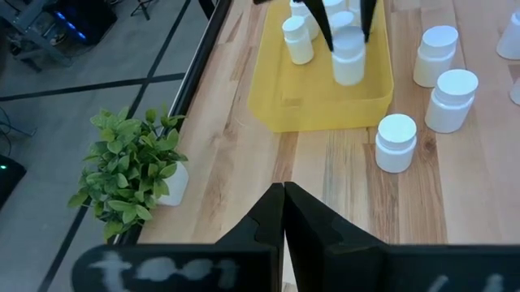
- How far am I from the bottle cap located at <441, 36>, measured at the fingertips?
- approximately 318mm
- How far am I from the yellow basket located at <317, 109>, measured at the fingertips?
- approximately 247mm
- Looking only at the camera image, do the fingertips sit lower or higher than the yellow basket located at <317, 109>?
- lower
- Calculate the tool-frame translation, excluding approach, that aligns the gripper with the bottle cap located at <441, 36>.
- right by 200mm and up by 75mm
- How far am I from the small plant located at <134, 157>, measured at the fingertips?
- approximately 268mm
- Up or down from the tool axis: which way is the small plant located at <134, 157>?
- down
